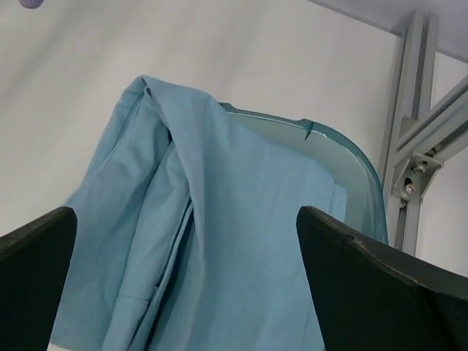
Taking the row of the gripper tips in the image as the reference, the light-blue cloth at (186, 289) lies below it.
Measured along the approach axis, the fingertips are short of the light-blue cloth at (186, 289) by 29 mm.
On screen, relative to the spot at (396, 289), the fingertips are higher.
